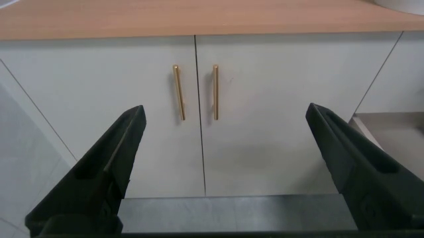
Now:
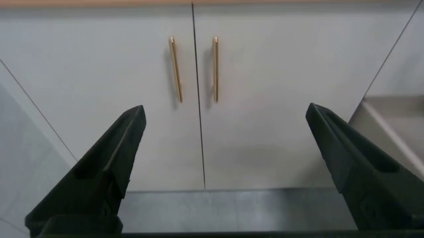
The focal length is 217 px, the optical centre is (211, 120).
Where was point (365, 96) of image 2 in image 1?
[356, 112]
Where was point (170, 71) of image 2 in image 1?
[174, 92]
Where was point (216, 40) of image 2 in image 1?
[217, 66]
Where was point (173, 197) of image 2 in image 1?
[175, 203]
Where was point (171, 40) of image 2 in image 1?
[176, 68]
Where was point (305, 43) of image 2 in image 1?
[298, 68]
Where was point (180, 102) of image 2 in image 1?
[183, 119]
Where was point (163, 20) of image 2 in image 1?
[168, 49]
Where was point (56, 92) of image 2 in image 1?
[67, 110]
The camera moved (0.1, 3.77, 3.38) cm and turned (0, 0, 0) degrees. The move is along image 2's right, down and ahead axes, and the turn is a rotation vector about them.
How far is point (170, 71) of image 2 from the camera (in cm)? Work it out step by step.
Same point in image 1: (174, 92)
Lens distortion: small
Without the rotation = (174, 92) rotated by (0, 0, 0) degrees = (174, 92)
Disparity in y = 92 - 71 = 21 px
Pixels from centre = 92 - 120 = -28 px
Depth = (focal length * move down - pixels from centre * move ahead) / disparity = (217 * 3.77 - (-28) * 3.38) / 21 = (818.09 - (-94.64)) / 21 = 912.73 / 21 = 43.5 cm
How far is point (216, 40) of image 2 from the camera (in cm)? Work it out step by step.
Same point in image 1: (217, 66)
Lens distortion: small
Without the rotation = (217, 66) rotated by (0, 0, 0) degrees = (217, 66)
Disparity in y = 66 - 40 = 26 px
Pixels from centre = 66 - 120 = -54 px
Depth = (focal length * move down - pixels from centre * move ahead) / disparity = (217 * 3.77 - (-54) * 3.38) / 26 = (818.09 - (-182.52)) / 26 = 1000.61 / 26 = 38.5 cm
